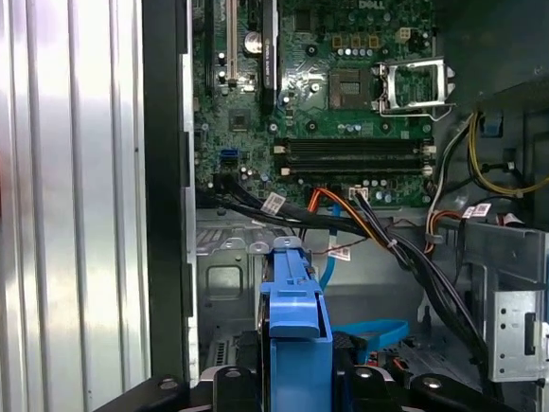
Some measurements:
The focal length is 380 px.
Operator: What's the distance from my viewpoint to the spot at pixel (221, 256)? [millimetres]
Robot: 383
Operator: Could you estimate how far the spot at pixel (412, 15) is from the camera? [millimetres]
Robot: 375
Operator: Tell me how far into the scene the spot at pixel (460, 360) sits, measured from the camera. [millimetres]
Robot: 348
